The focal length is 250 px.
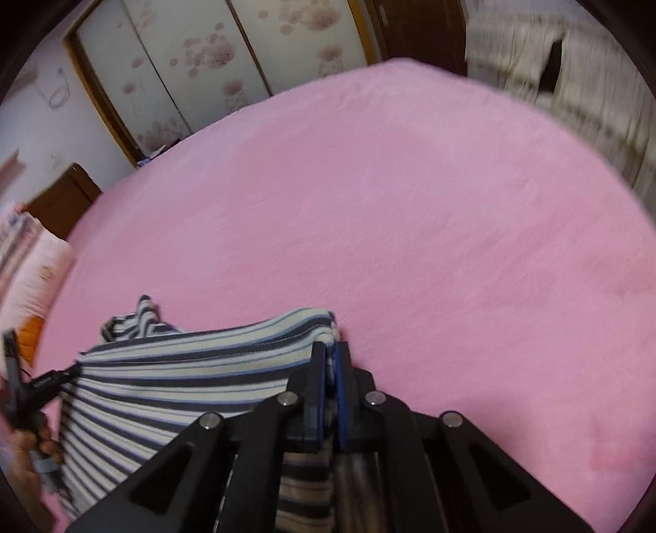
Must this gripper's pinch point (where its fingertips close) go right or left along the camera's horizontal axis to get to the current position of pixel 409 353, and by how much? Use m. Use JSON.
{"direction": "right", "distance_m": 0.044}

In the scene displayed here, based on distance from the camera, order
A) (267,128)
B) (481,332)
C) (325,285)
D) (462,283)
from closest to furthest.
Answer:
(481,332)
(462,283)
(325,285)
(267,128)

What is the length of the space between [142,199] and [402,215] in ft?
2.53

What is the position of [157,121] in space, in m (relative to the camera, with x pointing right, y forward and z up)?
(-1.382, 1.347, 1.290)

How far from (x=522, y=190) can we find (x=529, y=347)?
14.8cm

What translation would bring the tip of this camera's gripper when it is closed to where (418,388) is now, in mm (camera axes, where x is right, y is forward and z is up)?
(47, -9, -20)

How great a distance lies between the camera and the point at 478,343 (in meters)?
0.12

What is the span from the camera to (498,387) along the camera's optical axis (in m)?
0.10

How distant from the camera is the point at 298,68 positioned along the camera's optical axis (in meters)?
1.20

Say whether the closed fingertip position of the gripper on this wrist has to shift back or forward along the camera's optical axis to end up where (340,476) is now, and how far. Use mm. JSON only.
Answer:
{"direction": "back", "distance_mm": 42}

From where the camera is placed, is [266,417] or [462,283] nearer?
[266,417]

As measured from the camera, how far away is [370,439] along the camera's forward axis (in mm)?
65

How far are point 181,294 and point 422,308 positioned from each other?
22.7 cm

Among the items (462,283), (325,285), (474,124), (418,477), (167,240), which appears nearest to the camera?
(418,477)

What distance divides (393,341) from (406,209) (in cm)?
11.5

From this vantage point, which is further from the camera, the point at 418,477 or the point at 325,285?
the point at 325,285

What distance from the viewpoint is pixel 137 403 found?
0.15 metres

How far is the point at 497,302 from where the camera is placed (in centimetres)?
13.0

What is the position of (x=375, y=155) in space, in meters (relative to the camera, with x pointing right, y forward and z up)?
(0.055, 0.268, 0.150)

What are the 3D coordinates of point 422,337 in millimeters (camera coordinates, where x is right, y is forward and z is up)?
(54, 136, -32)

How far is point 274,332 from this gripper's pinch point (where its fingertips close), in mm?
40

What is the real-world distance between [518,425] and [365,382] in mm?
93

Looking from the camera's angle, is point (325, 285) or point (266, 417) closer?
point (266, 417)

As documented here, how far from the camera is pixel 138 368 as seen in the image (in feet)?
0.56

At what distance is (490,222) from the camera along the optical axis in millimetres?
164

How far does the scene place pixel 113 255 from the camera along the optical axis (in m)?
0.41

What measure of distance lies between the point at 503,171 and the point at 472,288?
14.7 centimetres
